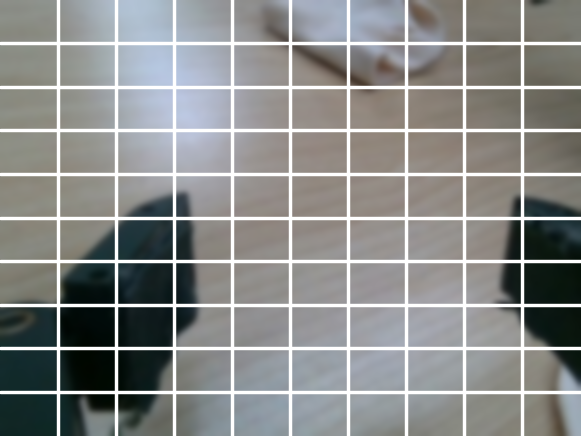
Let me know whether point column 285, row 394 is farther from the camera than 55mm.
Yes

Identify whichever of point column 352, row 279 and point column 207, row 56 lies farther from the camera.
point column 207, row 56

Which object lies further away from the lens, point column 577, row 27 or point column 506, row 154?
point column 577, row 27

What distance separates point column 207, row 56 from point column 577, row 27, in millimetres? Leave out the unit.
319

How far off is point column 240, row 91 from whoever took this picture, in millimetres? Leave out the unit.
212

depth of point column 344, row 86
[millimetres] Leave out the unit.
230

